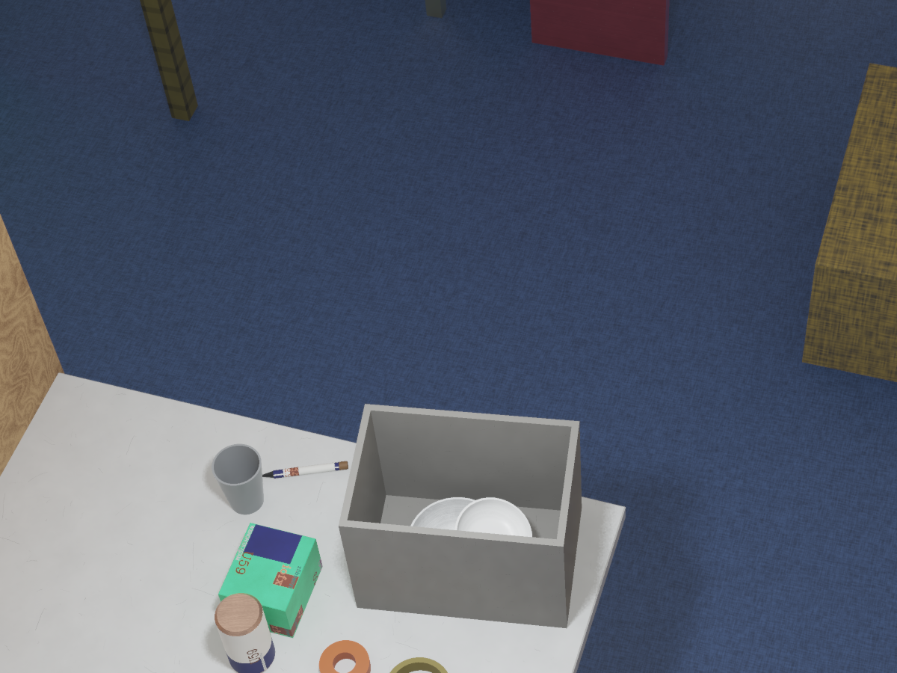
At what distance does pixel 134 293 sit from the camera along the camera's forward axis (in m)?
3.77

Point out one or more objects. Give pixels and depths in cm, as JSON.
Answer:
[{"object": "box", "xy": [275, 574], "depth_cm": 251.8}, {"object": "cup", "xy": [240, 477], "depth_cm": 268.6}]

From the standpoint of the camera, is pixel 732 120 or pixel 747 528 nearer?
pixel 747 528

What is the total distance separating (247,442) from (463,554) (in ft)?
1.64

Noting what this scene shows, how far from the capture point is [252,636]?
7.973 ft

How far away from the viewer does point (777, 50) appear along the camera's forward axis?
13.380 feet

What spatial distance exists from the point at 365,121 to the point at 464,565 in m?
1.80

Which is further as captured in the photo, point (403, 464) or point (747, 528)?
point (747, 528)

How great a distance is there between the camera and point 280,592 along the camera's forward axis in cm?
250.0

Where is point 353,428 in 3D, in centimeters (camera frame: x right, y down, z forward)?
(-18.5, 18.0, 352.1)

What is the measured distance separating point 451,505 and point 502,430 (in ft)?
0.58

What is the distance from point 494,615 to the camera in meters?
2.52

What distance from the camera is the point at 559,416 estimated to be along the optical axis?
350.4 cm

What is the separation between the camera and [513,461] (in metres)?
2.55

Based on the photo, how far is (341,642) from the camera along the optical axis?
2.51m

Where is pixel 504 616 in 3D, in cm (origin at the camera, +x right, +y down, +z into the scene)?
(7.9, 39.1, 252.1)

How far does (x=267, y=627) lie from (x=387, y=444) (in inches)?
12.15

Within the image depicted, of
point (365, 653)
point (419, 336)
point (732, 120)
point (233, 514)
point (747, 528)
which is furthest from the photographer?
point (732, 120)
